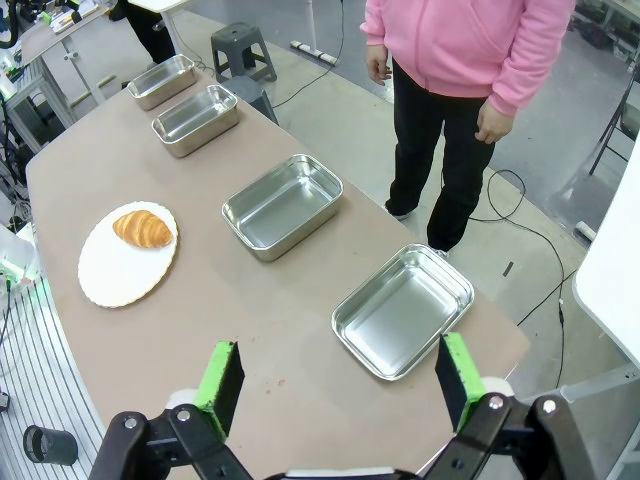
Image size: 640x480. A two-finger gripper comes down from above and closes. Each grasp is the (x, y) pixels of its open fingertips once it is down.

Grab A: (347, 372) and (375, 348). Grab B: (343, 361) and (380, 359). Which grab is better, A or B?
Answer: A

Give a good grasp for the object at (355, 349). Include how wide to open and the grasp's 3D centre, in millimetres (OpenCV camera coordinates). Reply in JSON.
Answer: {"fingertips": [[441, 317], [462, 331]], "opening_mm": 37, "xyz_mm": [186, 109, 480]}

